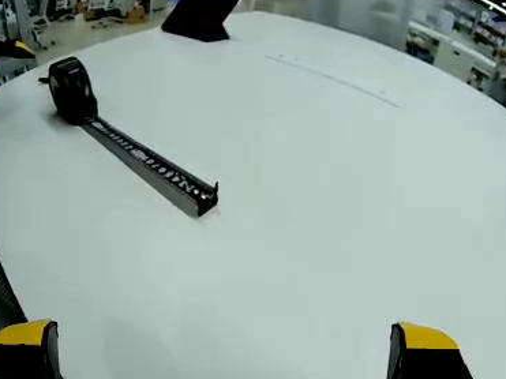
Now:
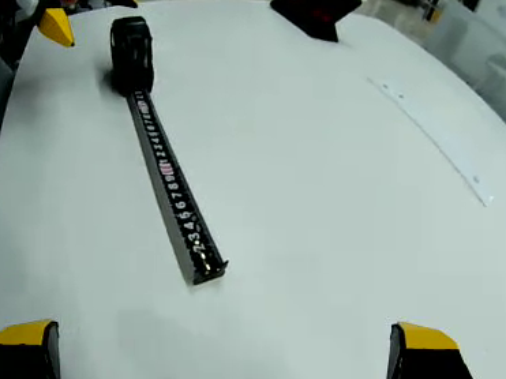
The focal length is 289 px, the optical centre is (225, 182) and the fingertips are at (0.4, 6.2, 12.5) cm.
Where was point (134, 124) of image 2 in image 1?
[96, 139]
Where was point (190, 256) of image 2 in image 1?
[187, 196]
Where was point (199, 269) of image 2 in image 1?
[199, 201]
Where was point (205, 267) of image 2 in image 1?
[202, 198]
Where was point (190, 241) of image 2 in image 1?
[182, 187]
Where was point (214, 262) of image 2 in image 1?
[206, 192]
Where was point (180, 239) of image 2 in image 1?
[173, 191]
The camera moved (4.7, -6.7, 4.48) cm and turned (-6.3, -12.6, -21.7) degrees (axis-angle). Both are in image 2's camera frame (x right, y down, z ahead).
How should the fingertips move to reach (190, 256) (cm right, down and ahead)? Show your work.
Match in image 1: (187, 196)
Lens distortion: small
With the camera's turn undone = (187, 196) rotated by (6.3, 12.6, 21.7) degrees = (253, 162)
Parallax in y = 162 - 256 = -94 px
Pixels from centre = 162 - 182 = -20 px
Depth = (focal length * move down - pixels from centre * move ahead) / parallax = (289 * (-6.7) - (-20) * 4.48) / (-94) = (-1936.3 - (-89.6)) / (-94) = -1846.7 / (-94) = 19.6 cm
Right of the camera ≈ -2.5 cm
Down from the camera ≈ 5.2 cm
Offset = (right, down, depth) - fingertips = (-2.5, 5.2, 19.6) - (0.4, 6.2, 12.5) = (-2.9, -1.0, 7.1) cm
If I closed now, would that point be between the fingertips? no
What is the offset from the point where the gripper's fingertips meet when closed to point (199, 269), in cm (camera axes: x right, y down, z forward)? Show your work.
Match in image 1: (199, 201)
Lens distortion: small
With the camera's turn undone = (199, 201) rotated by (6.3, 12.6, 21.7) degrees = (262, 171)
Parallax in y = 171 - 269 = -98 px
Pixels from centre = 171 - 182 = -11 px
Depth = (focal length * move down - pixels from centre * move ahead) / parallax = (289 * (-6.7) - (-11) * 4.48) / (-98) = (-1936.3 - (-49.28)) / (-98) = -1887.02 / (-98) = 19.3 cm
Right of the camera ≈ -1.8 cm
Down from the camera ≈ 6.0 cm
Offset = (right, down, depth) - fingertips = (-1.8, 6.0, 19.3) - (0.4, 6.2, 12.5) = (-2.2, -0.2, 6.8) cm
If I closed now, would that point be between the fingertips? no
